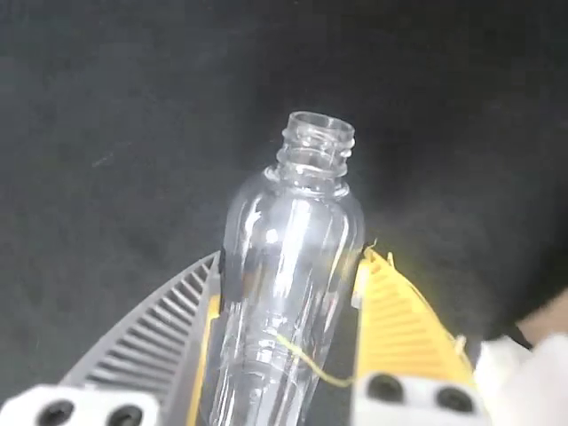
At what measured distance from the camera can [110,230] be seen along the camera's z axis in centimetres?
16.9

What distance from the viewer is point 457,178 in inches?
5.49

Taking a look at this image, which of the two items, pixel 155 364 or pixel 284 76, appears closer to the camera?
pixel 155 364

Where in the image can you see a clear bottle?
(293, 223)

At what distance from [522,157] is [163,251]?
5.42 inches

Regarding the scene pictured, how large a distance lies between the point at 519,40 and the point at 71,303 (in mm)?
203

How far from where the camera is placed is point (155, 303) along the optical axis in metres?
0.103

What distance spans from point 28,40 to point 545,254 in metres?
0.201

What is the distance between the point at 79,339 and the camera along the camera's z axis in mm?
192

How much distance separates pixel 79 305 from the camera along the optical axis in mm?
186

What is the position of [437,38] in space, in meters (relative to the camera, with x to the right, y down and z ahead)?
(0.051, -0.053, 0.125)

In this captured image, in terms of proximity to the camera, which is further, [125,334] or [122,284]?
[122,284]

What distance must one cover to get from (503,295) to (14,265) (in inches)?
8.13

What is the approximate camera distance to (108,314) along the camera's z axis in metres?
0.185

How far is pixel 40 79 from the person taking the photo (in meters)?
0.150

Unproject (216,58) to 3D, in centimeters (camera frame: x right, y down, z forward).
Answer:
(-2.0, -5.2, 13.8)

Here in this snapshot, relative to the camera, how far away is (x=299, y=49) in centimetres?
13.3

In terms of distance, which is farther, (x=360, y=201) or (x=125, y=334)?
(x=360, y=201)
